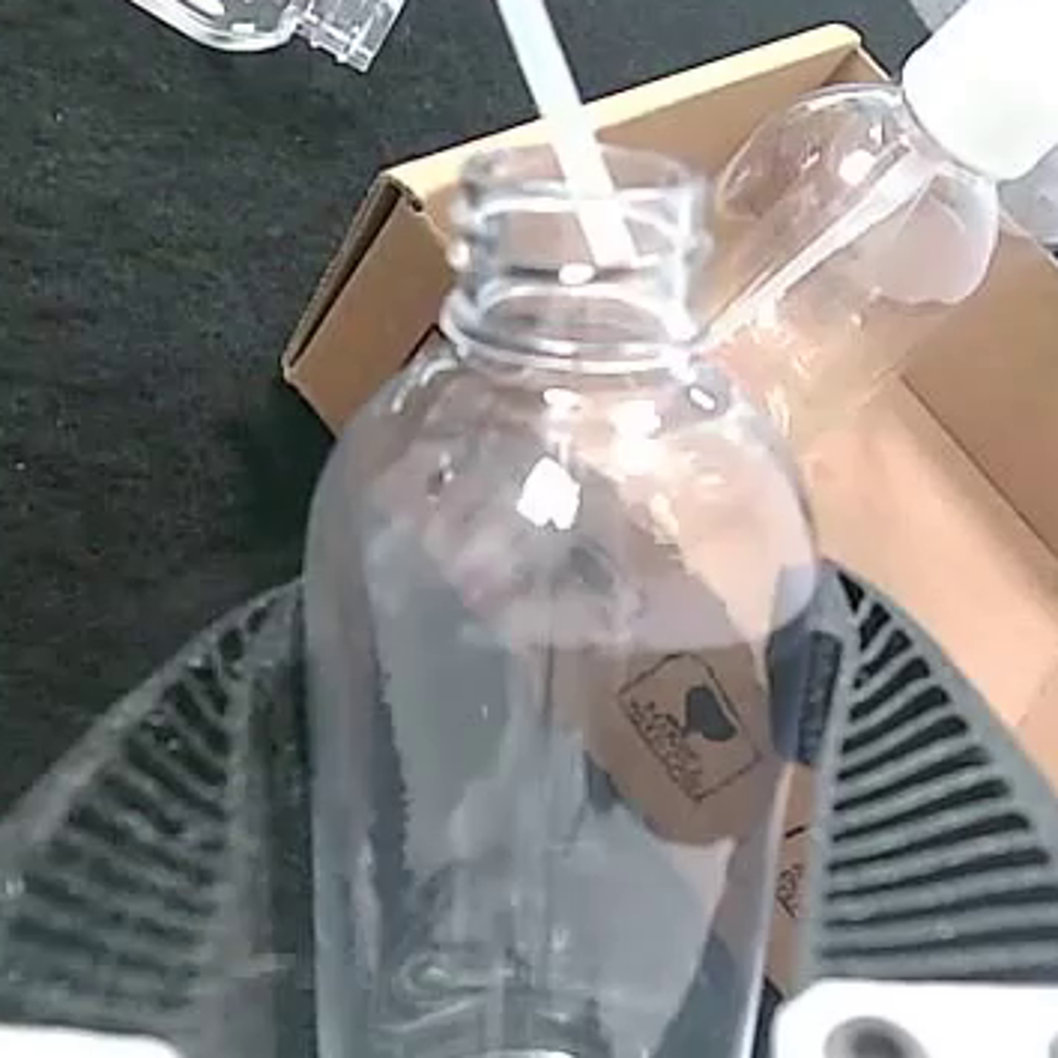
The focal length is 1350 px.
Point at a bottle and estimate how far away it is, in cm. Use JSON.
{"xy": [563, 566], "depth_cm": 11.4}
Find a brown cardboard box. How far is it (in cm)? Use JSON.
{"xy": [1026, 491], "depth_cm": 31.7}
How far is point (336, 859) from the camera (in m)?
0.125
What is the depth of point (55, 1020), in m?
0.087
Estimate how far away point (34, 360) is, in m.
0.212
